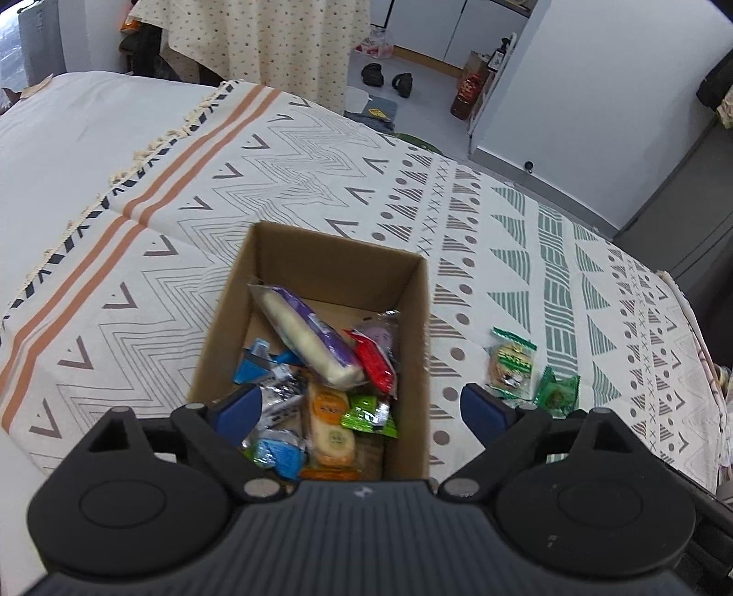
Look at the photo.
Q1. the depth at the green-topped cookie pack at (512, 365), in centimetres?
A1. 35.5 centimetres

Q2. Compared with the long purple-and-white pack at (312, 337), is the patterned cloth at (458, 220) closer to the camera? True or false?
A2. False

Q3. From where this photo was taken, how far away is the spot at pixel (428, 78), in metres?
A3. 1.954 metres

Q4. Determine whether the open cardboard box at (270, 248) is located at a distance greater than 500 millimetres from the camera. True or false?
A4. False

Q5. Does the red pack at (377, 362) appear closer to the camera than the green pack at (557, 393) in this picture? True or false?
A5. True

